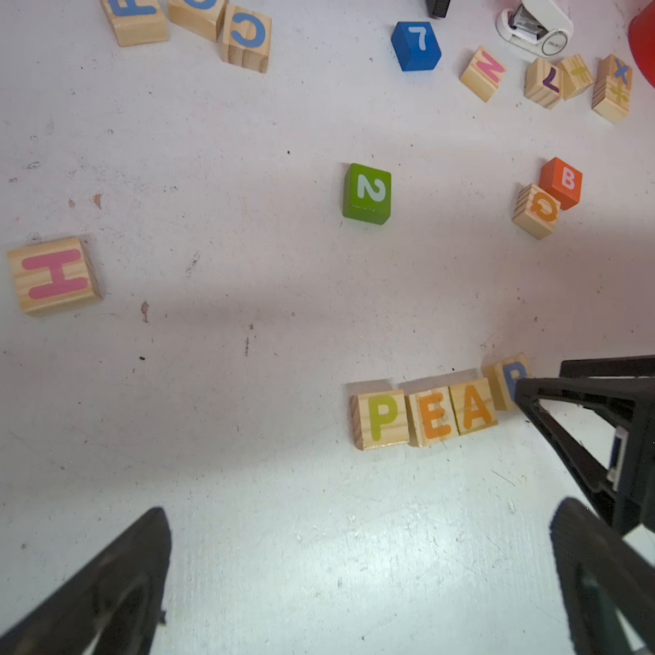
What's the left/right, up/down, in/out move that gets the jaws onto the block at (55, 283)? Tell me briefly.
13.9 centimeters left, 2.4 centimeters up and 10.2 centimeters forward.
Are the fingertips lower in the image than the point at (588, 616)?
No.
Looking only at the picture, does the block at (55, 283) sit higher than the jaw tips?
Yes.
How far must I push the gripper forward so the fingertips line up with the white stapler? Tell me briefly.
Still 34.6 centimeters.
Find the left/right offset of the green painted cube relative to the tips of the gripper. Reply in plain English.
1.5 centimeters right to line up with the green painted cube.
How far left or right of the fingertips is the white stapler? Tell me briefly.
17.3 centimeters right, roughly.
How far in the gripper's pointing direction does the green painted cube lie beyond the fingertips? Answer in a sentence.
The green painted cube is 19.2 centimeters ahead.
